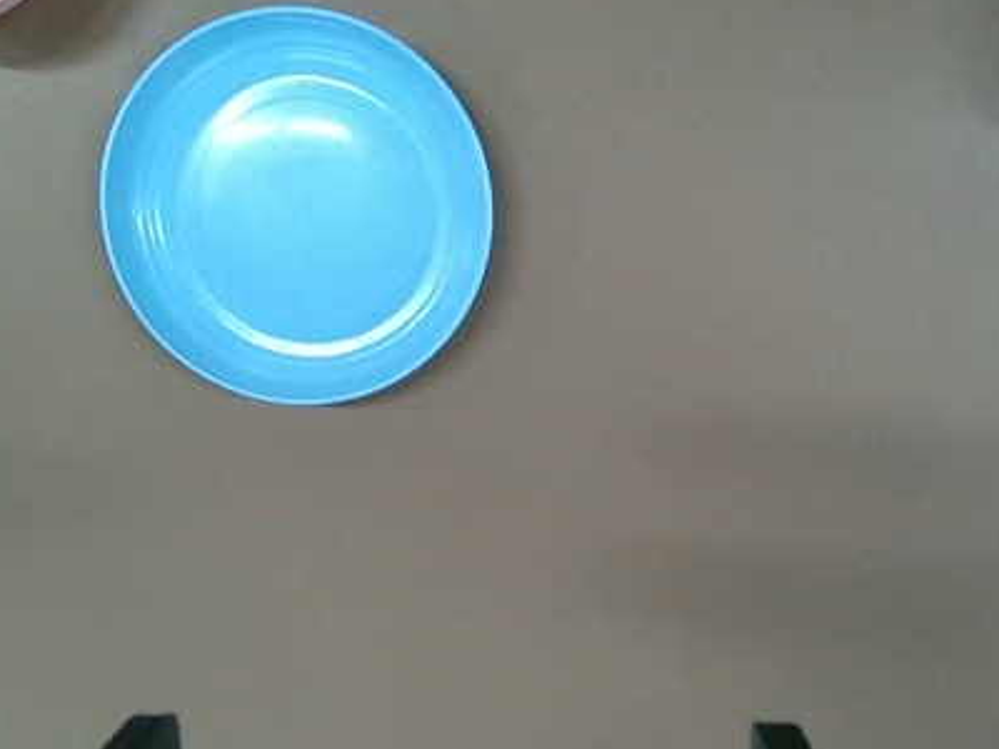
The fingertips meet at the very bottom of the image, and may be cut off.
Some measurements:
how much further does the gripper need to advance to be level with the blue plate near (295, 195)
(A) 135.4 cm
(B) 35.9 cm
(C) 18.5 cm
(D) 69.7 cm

B

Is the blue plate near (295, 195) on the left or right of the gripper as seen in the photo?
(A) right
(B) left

B

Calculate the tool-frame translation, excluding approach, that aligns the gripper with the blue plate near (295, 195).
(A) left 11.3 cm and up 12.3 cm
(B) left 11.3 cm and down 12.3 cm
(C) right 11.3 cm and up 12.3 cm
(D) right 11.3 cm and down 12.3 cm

A

